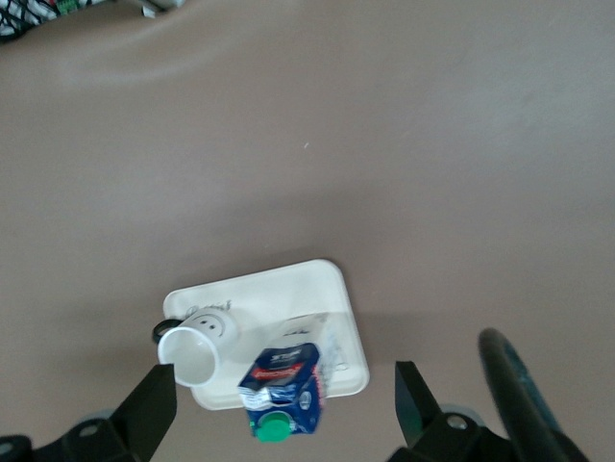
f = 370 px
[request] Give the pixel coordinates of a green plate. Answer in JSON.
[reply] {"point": null}
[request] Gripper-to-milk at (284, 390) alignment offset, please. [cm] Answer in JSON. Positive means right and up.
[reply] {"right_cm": -1.2, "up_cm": -12.3}
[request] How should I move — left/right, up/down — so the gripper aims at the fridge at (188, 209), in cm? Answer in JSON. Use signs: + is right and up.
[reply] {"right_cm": null, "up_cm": null}
